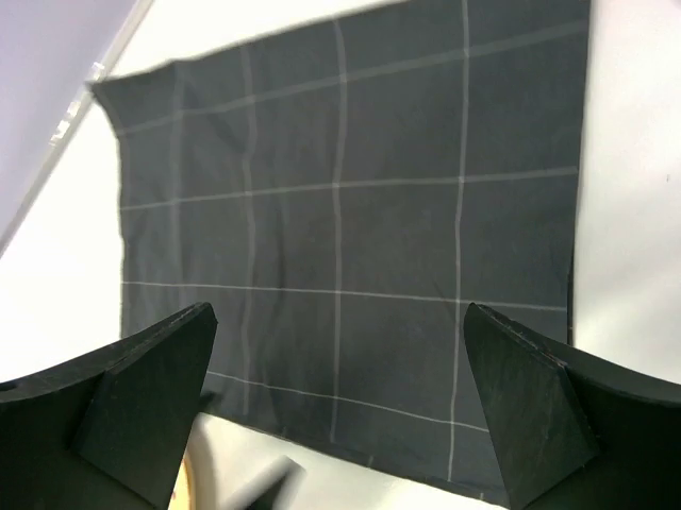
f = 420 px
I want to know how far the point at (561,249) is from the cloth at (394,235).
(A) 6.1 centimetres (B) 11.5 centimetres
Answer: B
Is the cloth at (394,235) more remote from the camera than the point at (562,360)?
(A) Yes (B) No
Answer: A
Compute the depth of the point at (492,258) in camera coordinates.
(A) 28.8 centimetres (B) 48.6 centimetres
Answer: A
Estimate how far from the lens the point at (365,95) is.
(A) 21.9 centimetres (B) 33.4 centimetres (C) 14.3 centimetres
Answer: B
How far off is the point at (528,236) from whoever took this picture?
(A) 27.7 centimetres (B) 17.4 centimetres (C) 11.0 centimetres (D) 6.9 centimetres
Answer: A
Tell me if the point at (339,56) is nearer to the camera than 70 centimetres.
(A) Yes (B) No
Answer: A
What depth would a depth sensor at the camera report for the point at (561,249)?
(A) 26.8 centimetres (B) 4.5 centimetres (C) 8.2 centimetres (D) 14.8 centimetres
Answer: A
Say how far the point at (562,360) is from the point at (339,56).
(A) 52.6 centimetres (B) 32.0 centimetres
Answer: B
